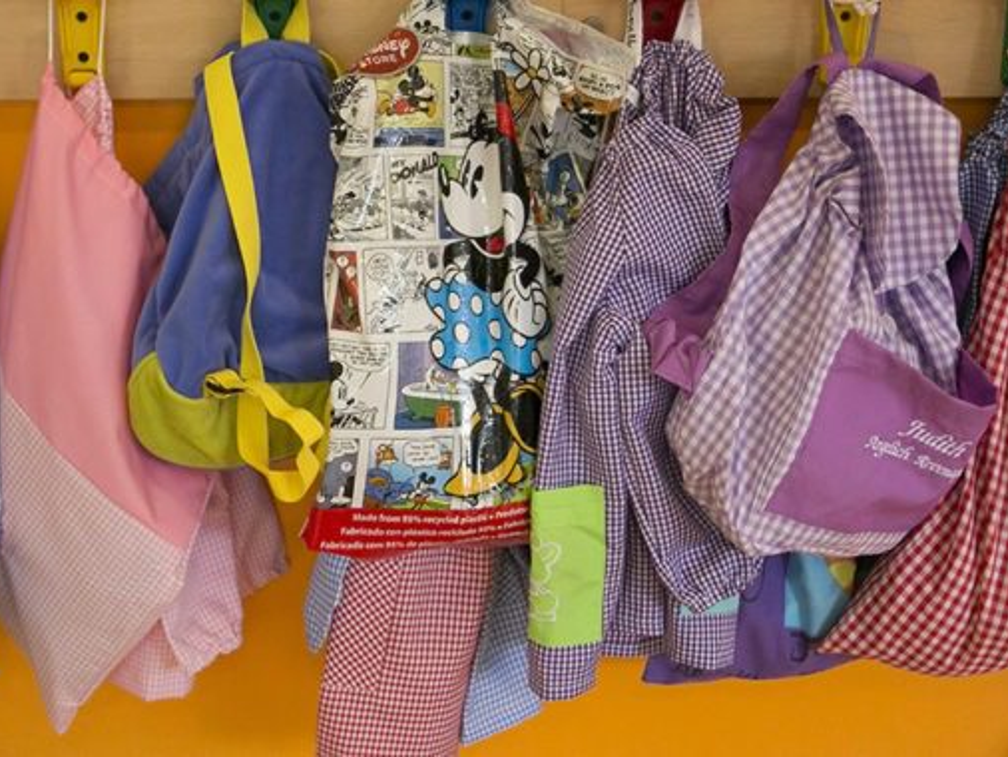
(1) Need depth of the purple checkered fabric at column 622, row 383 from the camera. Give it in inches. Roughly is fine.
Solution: Somewhere near 47 in.
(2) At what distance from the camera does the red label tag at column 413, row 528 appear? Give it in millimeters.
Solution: The red label tag at column 413, row 528 sits about 1185 mm away.
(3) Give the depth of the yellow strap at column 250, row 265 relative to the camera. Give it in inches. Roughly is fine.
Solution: It's about 47 in away.
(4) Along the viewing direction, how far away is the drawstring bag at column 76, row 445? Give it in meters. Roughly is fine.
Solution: Roughly 1.21 m from the viewpoint.
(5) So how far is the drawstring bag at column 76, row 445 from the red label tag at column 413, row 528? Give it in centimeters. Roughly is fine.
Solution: About 23 cm.
